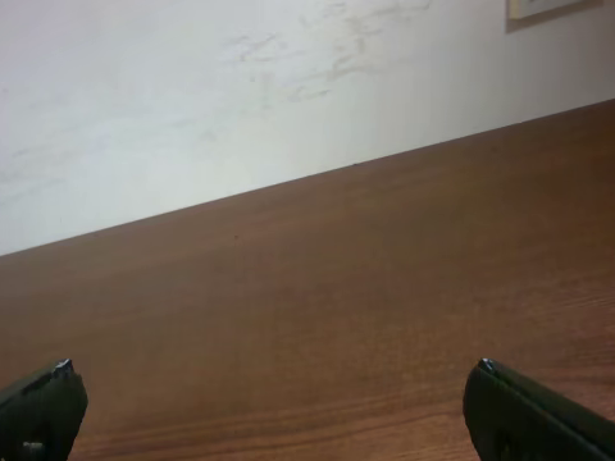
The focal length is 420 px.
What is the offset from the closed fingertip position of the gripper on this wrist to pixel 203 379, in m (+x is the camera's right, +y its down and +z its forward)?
(-0.075, 0.084, 0.229)

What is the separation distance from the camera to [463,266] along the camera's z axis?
14.87 inches

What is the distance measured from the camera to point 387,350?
0.314 m

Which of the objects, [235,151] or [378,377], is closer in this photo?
[378,377]

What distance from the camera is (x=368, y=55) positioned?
0.551m

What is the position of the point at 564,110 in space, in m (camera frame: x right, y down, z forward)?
(0.364, -0.171, 0.621)

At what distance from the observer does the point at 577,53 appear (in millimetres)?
584

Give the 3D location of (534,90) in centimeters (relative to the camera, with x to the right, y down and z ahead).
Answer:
(31.4, -19.5, 60.1)

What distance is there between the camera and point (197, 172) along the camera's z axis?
23.61 inches

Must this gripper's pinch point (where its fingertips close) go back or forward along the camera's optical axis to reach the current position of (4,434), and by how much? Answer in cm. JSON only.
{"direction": "back", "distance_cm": 2.9}

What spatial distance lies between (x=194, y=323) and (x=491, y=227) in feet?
0.989

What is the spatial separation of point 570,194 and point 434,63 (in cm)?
24.4

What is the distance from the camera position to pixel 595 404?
251 millimetres

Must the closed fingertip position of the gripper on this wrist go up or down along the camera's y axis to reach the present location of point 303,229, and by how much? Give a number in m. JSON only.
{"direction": "up", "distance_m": 0.035}

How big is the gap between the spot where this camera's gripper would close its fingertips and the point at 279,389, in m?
0.223

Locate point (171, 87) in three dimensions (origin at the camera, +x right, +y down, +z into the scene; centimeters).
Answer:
(-18.2, -19.0, 53.8)

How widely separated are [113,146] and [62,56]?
12.8 centimetres

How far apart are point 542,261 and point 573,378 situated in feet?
0.391

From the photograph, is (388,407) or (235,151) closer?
(388,407)

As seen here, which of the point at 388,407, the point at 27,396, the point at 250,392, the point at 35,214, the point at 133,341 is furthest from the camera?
the point at 35,214

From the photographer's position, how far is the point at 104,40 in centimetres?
50.1

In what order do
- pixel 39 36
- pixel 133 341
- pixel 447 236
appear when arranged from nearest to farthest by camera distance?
pixel 133 341, pixel 447 236, pixel 39 36

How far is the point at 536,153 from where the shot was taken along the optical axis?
53.1 cm

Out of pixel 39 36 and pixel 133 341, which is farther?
pixel 39 36

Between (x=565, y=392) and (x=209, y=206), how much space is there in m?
0.476

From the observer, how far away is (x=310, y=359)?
0.321 meters

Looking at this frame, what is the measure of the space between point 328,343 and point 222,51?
0.395 metres
